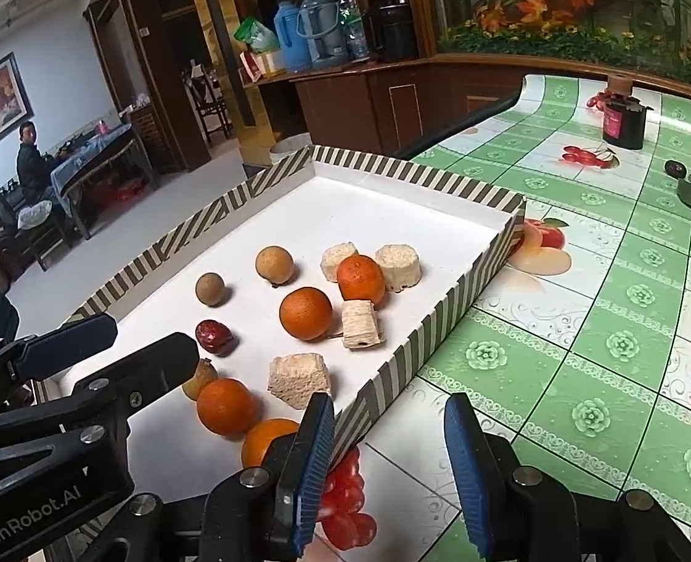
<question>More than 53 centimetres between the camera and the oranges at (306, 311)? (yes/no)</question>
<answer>No</answer>
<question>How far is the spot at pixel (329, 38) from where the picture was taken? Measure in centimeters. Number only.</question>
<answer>131.9</answer>
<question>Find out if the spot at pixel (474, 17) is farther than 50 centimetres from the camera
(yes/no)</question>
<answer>Yes</answer>
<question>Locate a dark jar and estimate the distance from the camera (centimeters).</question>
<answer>(623, 120), 34.1 centimetres</answer>
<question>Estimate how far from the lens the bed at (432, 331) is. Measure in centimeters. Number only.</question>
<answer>Not in frame</answer>
